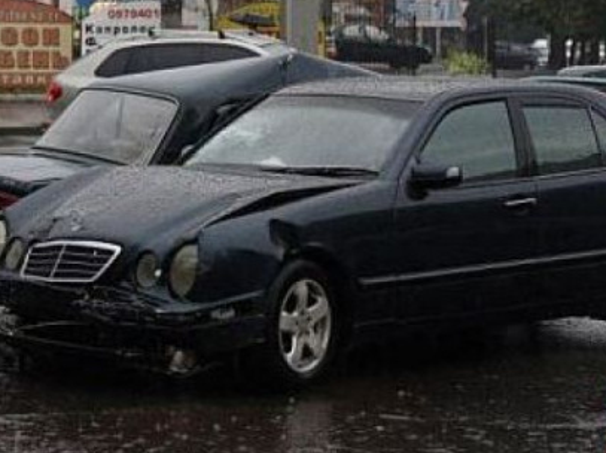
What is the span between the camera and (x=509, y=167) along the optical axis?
984 centimetres

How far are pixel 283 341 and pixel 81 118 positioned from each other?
156 inches

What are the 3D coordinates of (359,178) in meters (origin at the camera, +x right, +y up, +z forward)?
(0.27, 0.23, 9.23)

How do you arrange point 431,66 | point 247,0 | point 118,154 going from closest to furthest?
point 118,154
point 431,66
point 247,0

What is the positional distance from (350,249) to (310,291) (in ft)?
0.92

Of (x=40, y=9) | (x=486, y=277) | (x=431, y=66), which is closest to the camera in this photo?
(x=486, y=277)

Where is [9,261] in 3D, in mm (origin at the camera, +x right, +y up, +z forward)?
(-1348, -161, 9016)

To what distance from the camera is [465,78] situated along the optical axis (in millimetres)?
10252

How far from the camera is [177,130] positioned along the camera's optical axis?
11.9 meters

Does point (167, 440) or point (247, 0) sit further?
point (247, 0)

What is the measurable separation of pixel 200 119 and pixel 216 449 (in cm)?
470

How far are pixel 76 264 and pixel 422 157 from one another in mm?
1839

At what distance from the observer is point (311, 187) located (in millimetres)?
9015

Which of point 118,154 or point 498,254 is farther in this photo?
point 118,154

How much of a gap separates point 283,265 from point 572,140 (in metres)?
2.29

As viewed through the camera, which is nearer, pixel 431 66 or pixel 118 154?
pixel 118 154

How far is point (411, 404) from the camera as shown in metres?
8.69

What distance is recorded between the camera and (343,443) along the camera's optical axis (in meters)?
7.79

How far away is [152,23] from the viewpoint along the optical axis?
38.8 m

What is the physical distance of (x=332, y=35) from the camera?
5825 cm

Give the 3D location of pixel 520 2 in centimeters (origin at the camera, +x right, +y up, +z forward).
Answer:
(532, 548, 4731)

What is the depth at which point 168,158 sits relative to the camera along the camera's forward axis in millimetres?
11855

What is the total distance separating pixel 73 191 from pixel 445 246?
5.95 feet
